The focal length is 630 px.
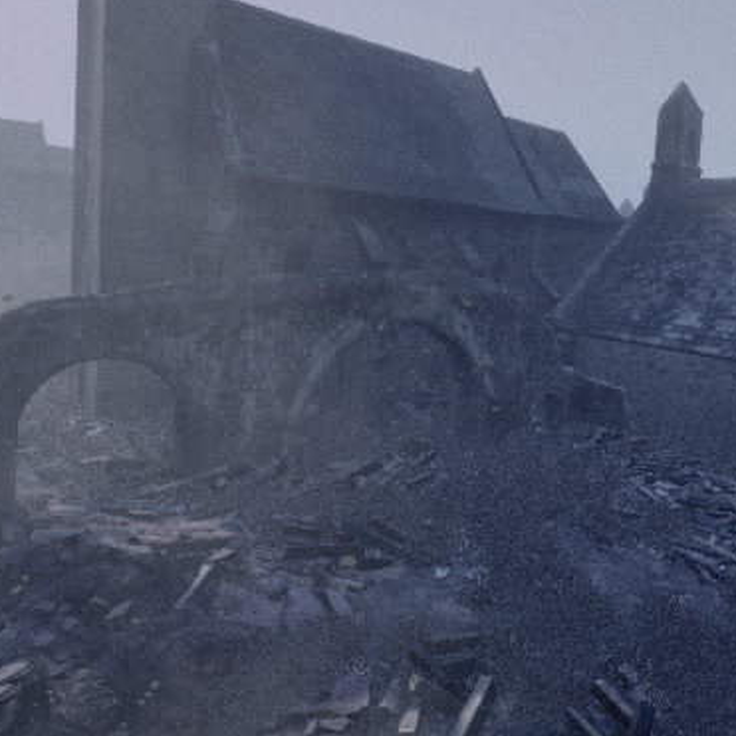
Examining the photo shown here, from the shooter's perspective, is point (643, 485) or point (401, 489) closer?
point (401, 489)

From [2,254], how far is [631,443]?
33.0 metres

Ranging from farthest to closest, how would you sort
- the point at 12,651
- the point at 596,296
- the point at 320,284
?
1. the point at 596,296
2. the point at 320,284
3. the point at 12,651

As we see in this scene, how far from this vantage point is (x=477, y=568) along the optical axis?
11.2 metres

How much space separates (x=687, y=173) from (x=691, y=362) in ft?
33.2

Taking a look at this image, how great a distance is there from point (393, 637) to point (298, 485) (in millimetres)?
5437

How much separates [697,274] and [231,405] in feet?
54.2

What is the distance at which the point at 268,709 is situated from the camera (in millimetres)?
7551

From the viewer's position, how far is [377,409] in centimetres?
1963

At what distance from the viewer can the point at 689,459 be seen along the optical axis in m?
17.1

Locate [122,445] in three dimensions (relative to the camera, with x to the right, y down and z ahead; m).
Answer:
(-5.80, 1.74, 16.22)

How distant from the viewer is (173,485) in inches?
536

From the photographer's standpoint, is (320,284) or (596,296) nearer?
(320,284)

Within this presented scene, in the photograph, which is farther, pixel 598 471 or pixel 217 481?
pixel 598 471

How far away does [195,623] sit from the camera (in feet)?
29.1

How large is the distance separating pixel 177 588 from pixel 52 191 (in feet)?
120

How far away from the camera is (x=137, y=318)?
42.1ft

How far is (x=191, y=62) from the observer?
18.4m

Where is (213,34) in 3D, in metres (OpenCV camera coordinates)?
(-4.61, -10.05, 18.55)

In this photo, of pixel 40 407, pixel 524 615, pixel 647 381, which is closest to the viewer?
pixel 524 615

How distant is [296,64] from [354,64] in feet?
8.90

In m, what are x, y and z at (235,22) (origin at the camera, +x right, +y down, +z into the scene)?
(-4.27, -11.19, 19.85)

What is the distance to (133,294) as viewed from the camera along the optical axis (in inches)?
505
